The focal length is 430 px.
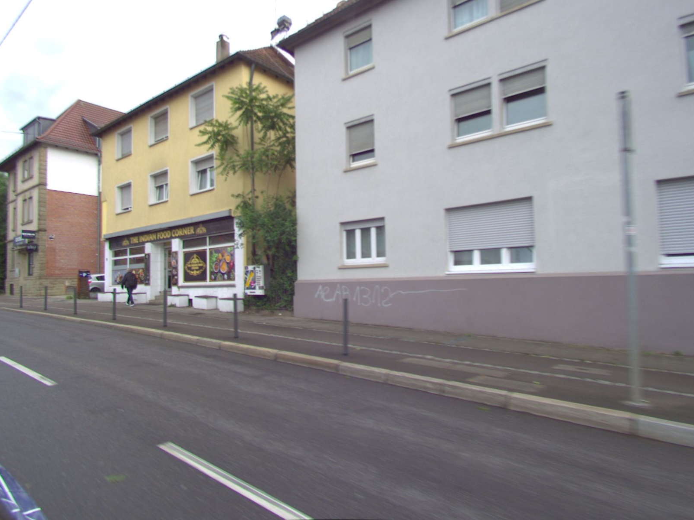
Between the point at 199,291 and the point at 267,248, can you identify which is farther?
the point at 199,291

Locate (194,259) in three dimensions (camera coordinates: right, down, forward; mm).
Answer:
(-6500, -1, 18405)

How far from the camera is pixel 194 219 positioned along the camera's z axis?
17.7 metres

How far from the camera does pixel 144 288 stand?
2060cm

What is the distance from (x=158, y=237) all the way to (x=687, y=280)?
62.9 feet

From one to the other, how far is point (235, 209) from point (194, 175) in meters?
3.99

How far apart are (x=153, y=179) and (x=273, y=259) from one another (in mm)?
8978

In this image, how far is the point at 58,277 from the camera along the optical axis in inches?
1216

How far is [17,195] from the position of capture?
33.6 metres

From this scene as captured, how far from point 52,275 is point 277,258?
945 inches

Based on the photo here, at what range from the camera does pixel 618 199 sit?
28.8ft

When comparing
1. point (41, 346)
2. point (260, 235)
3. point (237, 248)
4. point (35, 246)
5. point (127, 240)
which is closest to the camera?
point (41, 346)

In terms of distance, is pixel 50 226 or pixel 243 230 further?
pixel 50 226

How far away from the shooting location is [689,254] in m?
8.49

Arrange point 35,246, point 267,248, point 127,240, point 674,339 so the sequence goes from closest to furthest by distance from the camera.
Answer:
point 674,339 < point 267,248 < point 127,240 < point 35,246

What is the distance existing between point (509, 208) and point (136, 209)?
17.9 metres

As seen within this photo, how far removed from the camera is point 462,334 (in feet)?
34.7

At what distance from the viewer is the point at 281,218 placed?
14.2 metres

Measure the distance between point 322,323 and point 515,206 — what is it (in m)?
6.25

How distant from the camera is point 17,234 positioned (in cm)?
3344

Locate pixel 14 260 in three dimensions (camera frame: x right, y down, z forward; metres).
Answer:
(-28.09, 0.02, 36.09)

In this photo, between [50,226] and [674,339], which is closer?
[674,339]

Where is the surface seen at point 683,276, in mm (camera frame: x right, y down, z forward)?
(6147, 300, 8013)
